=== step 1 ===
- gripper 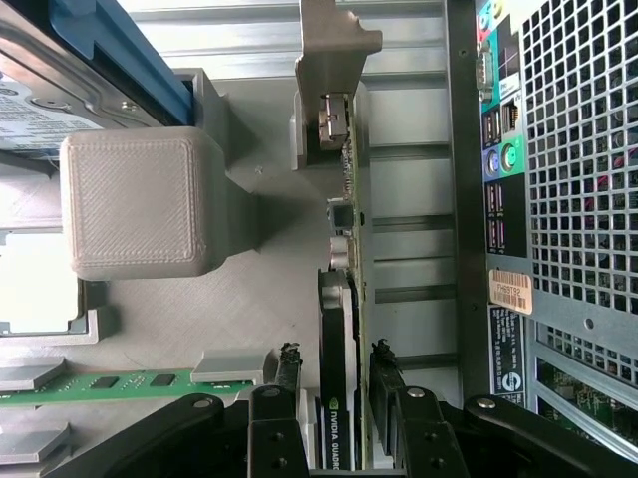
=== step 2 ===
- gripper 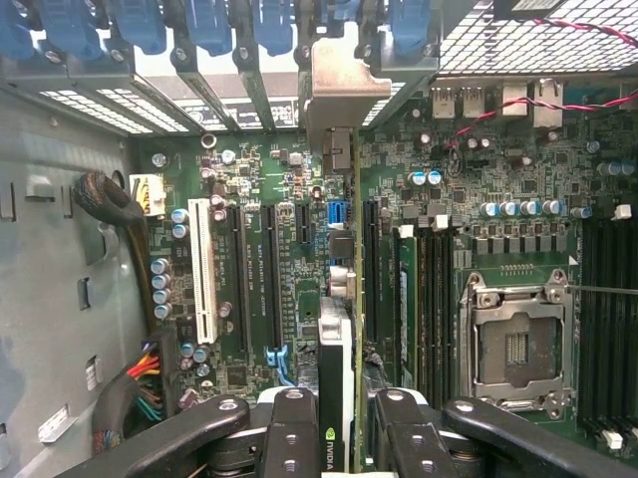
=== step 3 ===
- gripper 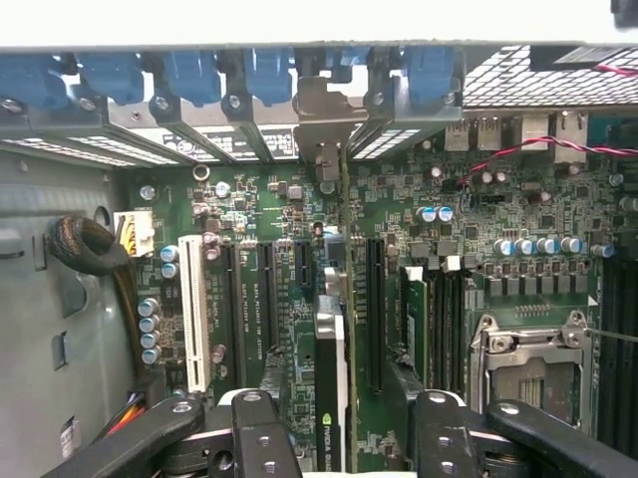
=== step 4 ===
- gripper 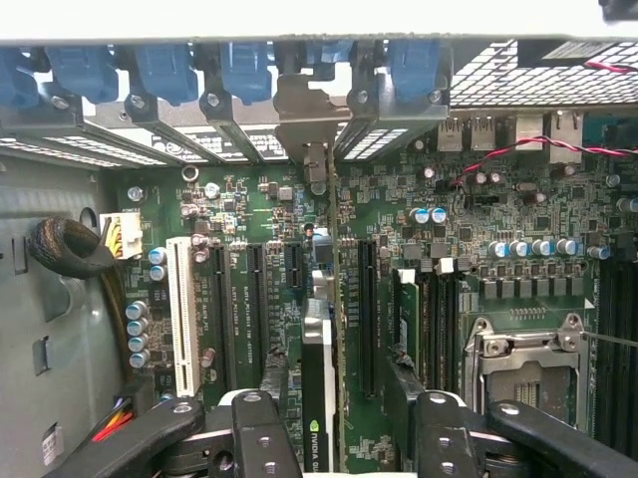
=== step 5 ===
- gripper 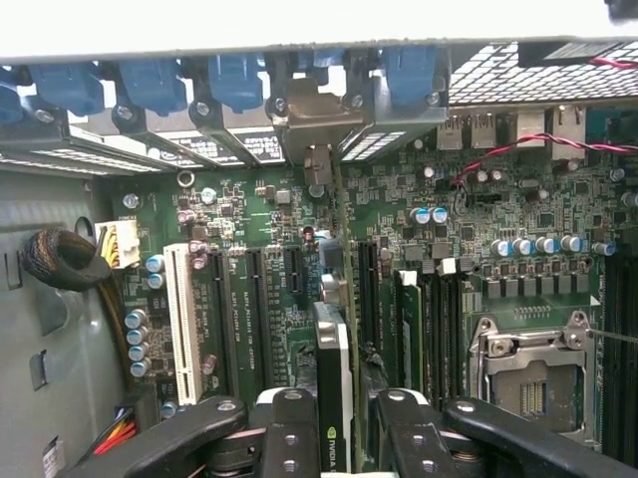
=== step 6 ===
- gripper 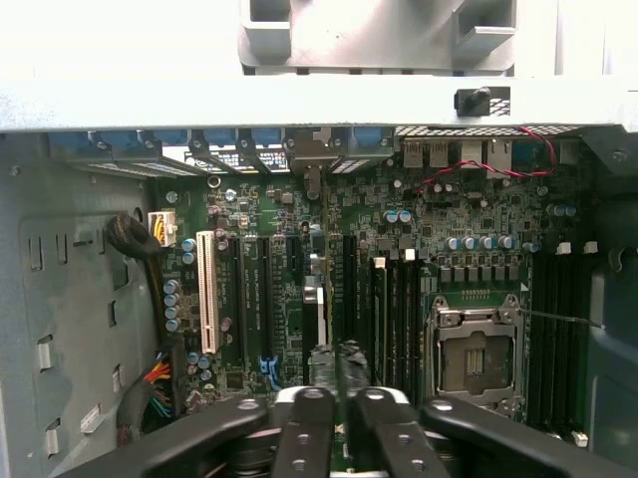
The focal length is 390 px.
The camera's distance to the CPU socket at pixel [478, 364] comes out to 29.7 centimeters.
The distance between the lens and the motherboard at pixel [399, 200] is 28.5 centimeters.
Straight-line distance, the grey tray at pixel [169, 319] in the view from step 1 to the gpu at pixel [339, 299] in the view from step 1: 11.5 centimeters.
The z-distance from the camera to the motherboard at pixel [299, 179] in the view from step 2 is 23.9 centimeters.
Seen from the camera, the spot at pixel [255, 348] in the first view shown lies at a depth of 21.5 centimeters.
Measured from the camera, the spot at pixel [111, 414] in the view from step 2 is 18.0 centimeters away.
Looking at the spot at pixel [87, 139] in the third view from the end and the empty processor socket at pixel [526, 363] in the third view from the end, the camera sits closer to the spot at pixel [87, 139] in the third view from the end.
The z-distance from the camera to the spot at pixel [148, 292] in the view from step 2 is 23.7 centimeters.
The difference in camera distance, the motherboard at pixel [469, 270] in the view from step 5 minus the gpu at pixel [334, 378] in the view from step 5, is 7.6 centimeters.
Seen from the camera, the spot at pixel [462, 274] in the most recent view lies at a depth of 28.8 centimeters.
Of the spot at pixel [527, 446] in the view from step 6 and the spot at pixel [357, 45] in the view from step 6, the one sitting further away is the spot at pixel [357, 45] in the view from step 6.
